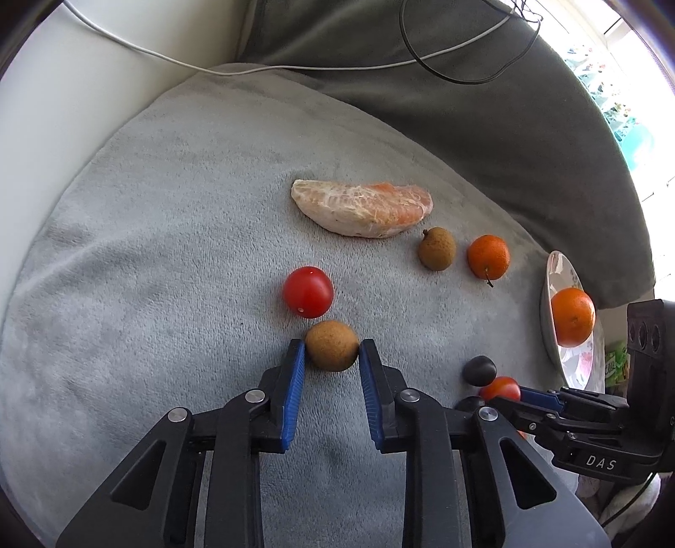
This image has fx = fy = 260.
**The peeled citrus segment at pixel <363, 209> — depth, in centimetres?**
14.1

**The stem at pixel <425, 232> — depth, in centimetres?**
17.0

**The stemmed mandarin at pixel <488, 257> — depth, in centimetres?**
17.4

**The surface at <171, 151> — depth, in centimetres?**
13.2

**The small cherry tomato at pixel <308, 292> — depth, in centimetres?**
11.9

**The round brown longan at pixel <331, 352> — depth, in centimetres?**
11.5

